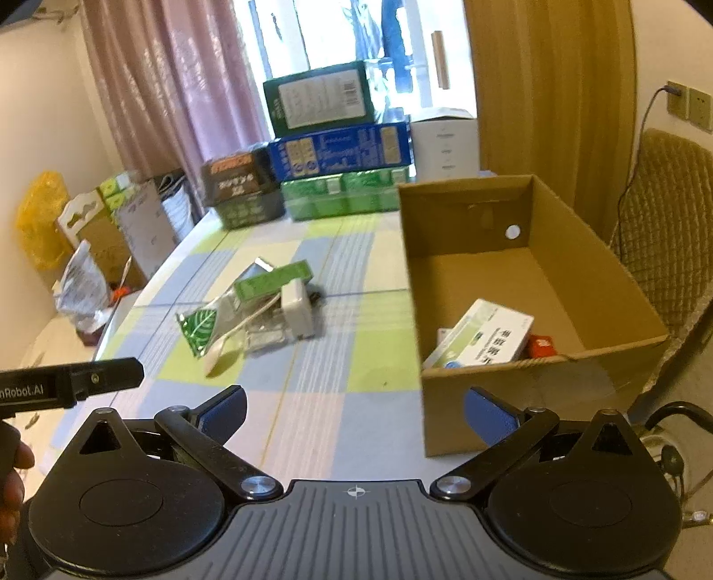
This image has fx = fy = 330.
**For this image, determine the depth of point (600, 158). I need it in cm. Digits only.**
67.8

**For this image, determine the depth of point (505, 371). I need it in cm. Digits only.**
20.1

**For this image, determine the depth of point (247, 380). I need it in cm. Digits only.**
40.7

